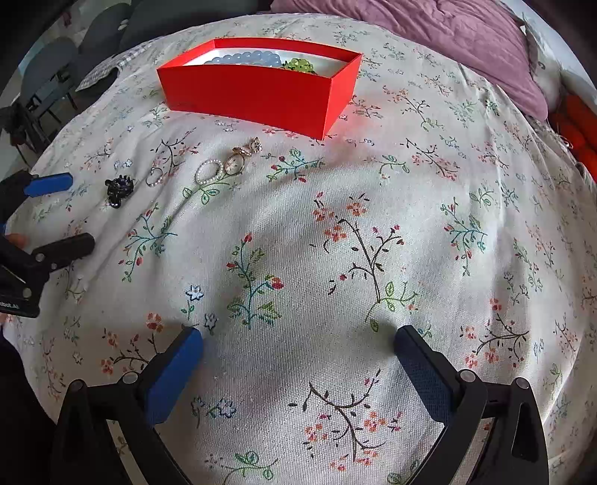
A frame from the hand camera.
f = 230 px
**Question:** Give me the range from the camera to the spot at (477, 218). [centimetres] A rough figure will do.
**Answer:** approx. 13 cm

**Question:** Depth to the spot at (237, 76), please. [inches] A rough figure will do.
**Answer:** approx. 5 in

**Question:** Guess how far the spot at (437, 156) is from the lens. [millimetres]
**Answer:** approx. 158 mm

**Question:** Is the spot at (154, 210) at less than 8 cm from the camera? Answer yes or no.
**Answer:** no

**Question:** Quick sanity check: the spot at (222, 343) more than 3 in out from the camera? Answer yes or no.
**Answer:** yes

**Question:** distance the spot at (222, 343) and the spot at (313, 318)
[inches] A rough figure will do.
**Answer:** approx. 2 in

